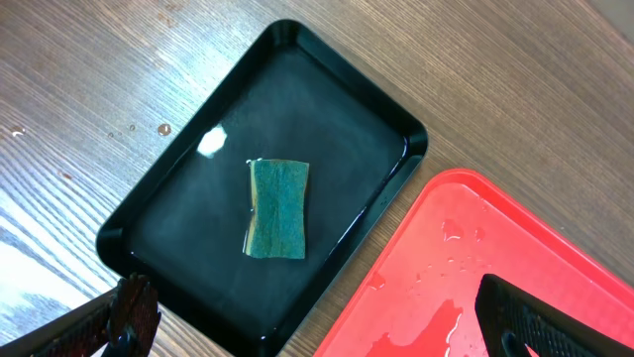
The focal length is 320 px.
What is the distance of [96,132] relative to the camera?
304 millimetres

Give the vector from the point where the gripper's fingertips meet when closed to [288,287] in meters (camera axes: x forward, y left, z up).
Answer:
(0.225, 0.029, -0.074)

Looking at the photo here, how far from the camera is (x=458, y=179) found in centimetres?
34.4

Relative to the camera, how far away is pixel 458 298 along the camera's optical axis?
1.129 ft

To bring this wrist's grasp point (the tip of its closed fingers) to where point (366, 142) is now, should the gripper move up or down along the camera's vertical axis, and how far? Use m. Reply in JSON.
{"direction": "up", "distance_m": 0.072}

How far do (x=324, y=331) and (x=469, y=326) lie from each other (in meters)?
0.158

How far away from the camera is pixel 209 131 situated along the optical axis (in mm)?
316

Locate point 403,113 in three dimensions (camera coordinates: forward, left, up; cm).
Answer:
(30.5, -8.1, 6.2)

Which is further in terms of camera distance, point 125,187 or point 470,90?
point 470,90

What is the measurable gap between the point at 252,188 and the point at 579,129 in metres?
0.381

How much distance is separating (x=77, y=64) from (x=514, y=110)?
459mm

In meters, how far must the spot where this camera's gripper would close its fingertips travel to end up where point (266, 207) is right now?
0.214

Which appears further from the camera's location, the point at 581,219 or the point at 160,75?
the point at 581,219

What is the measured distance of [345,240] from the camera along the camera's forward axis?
32.9cm

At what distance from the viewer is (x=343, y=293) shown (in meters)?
0.330

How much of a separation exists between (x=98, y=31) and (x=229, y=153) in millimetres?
172

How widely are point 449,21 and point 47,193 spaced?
17.59 inches

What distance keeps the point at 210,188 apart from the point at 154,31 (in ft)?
0.543

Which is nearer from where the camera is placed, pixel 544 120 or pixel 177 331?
pixel 177 331

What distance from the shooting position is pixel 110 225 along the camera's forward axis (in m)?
0.279

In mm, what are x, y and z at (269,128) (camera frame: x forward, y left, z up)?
(324, 49, 51)

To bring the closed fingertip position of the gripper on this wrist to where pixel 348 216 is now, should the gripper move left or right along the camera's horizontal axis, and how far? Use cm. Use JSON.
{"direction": "right", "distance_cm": 3.1}

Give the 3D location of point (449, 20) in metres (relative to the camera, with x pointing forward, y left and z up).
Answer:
(0.357, -0.146, 0.178)

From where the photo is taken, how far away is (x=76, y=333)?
0.065 m

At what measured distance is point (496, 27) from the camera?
0.364 meters
